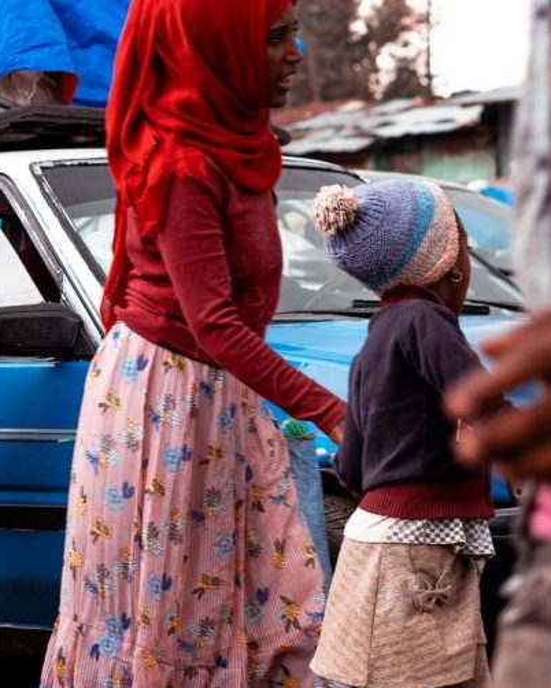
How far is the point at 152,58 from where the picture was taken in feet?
14.7

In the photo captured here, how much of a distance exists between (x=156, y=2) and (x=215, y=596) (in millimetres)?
1405

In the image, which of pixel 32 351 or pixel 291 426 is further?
pixel 32 351

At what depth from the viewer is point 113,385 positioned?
4.49 metres

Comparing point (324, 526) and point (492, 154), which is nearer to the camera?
point (324, 526)

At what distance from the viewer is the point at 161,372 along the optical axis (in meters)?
4.45

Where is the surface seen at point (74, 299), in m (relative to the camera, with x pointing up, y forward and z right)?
(0.14, 5.76, -0.61)

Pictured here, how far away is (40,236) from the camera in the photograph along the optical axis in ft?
19.5

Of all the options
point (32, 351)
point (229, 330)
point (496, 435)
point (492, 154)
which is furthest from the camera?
point (492, 154)

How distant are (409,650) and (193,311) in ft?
2.89

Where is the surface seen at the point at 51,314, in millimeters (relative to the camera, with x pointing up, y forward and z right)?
(85, 5455, -643)

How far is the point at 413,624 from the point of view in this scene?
400 cm

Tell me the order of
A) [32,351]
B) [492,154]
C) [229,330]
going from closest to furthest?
[229,330], [32,351], [492,154]

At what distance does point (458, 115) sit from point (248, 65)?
22557mm

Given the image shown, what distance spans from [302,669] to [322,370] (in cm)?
104

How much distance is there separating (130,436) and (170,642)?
48cm

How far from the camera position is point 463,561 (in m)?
4.09

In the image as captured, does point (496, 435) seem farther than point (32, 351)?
No

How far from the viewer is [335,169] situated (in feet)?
22.3

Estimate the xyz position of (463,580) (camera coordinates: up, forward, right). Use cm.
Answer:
(-50, 407, 40)

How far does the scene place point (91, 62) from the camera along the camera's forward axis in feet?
23.9

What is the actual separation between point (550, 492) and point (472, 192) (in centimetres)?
665

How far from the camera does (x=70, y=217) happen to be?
19.6ft
